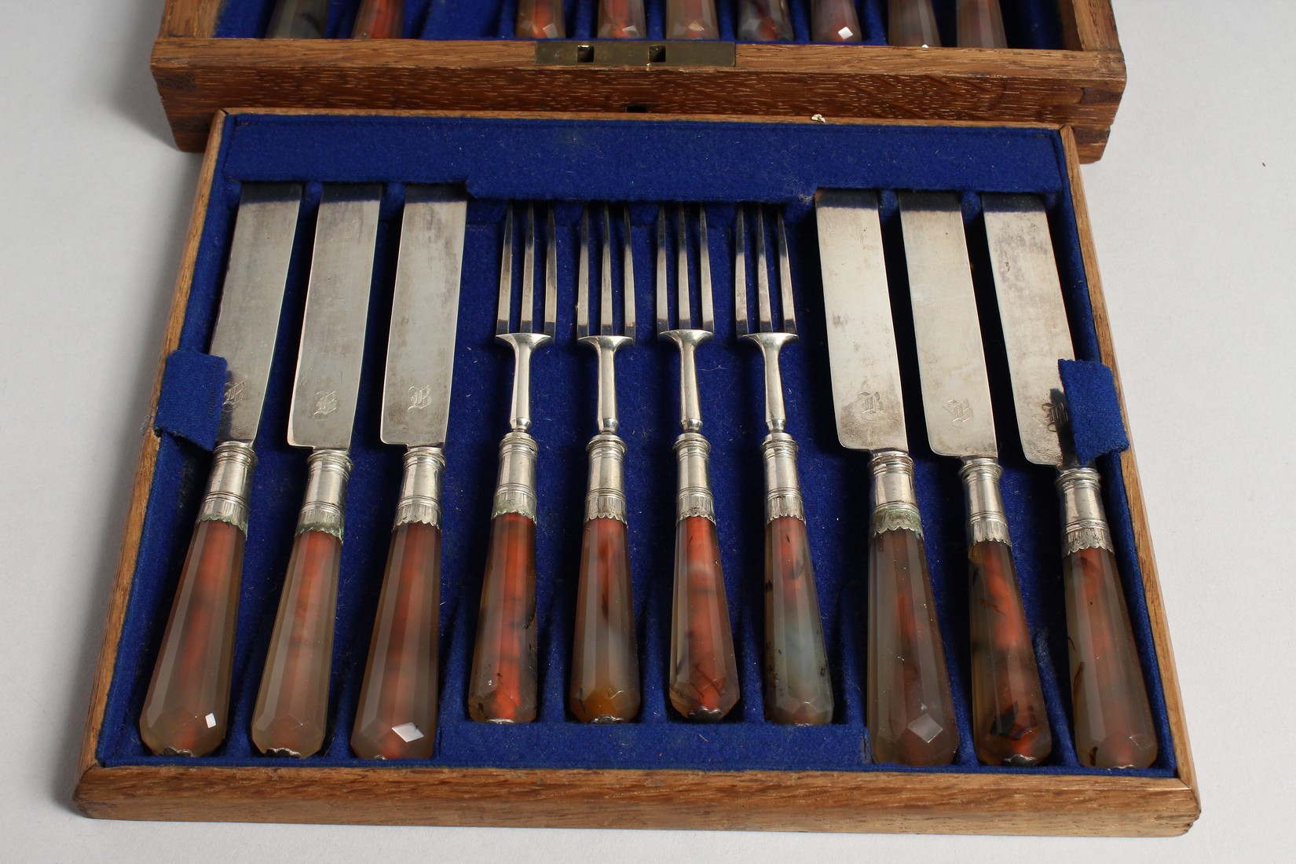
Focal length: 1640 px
Input: How much length does the knife handle seen at column 903, row 630 have, in inches? Reply in plain English.
Output: A ruler laid along the knife handle seen at column 903, row 630 would read about 3.7 in.
Input: Would a ruler show the knife handle seen at column 903, row 630 as wider than 0.38 in? (Y/N)
Output: Y
Input: Determine whether the fork seen at column 696, row 504 or the lower tray of cutlery seen at column 566, row 416 is larger by longest dimension. Reply in plain English.
Output: Between the fork seen at column 696, row 504 and the lower tray of cutlery seen at column 566, row 416, the one that would be longer end to end is the lower tray of cutlery.
Input: What distance separates the lower tray of cutlery seen at column 566, row 416 from the camera, in inches? Reply in plain English.
Output: The camera is separated from the lower tray of cutlery seen at column 566, row 416 by 21.7 in.
Input: Distance from the knife handle seen at column 903, row 630 to the fork seen at column 696, row 504, in inches? Reply in plain English.
Output: Measured point to point, the fork seen at column 696, row 504 and the knife handle seen at column 903, row 630 are 2.9 in apart.
